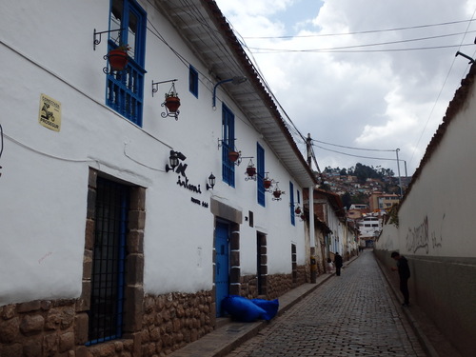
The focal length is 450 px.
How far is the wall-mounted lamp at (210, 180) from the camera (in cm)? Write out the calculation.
Edges: (212, 173), (208, 190)
Physical size ~ 32.4 cm
Size in the image = sqrt((212 - 208)**2 + (190 - 173)**2) = 17 px
Distance from the camera = focal length * physical size / size in the image = 450 * 32.4 / 17 = 857.6 cm
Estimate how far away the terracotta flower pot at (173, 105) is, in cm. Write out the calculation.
Edges: (172, 96), (172, 112)
Physical size ~ 23.2 cm
Size in the image = 112 - 96 = 16 px
Distance from the camera = focal length * physical size / size in the image = 450 * 23.2 / 16 = 652.5 cm
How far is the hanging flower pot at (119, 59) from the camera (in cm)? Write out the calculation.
Edges: (119, 45), (119, 71)
Physical size ~ 28.6 cm
Size in the image = 71 - 45 = 26 px
Distance from the camera = focal length * physical size / size in the image = 450 * 28.6 / 26 = 495.0 cm
